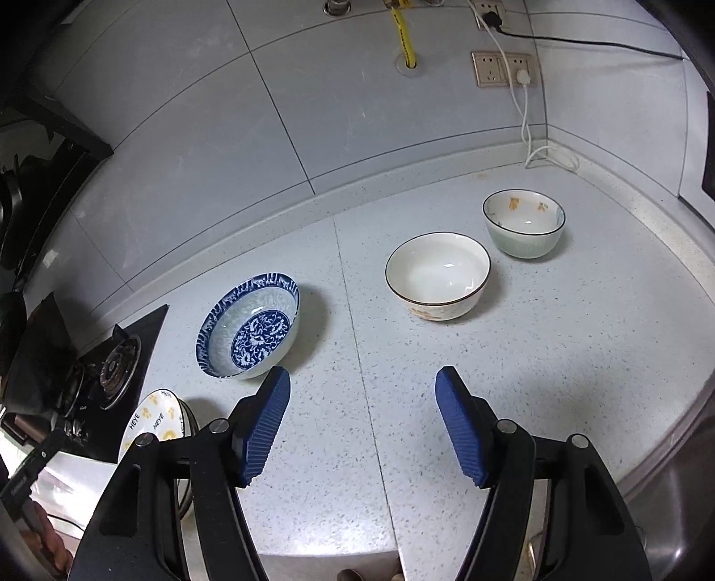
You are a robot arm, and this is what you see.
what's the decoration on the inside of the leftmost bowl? blue and white floral pattern
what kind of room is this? a kitchen
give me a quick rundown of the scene Three bowls sit spread out on a pale counter, with a stack of plates near a black gas stove on the left. Two black gripper fingers with blue pads reach in from the bottom. Wall outlets with plugged-in cords and a yellow pipe are at the top, and part of a metal sink shows at the lower right.
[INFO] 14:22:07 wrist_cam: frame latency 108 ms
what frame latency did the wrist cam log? The wrist cam logged a frame latency of 108 ms.
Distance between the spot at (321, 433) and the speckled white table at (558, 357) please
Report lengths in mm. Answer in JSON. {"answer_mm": 246}
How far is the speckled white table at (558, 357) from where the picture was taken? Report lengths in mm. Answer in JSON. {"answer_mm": 212}
